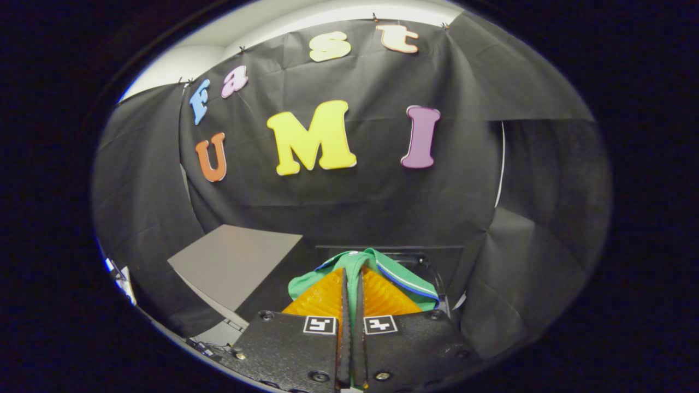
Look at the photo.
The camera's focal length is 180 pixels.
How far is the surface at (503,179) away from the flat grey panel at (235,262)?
about 38.0 inches
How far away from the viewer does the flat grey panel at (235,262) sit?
about 12.5 inches
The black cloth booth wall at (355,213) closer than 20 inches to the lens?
no
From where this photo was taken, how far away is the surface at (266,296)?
about 10.9 inches
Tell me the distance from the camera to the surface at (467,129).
about 22.1 inches
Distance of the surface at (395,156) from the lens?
about 26.3 inches
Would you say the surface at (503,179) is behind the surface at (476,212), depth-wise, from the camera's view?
no
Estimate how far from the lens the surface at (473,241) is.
about 26.5 inches
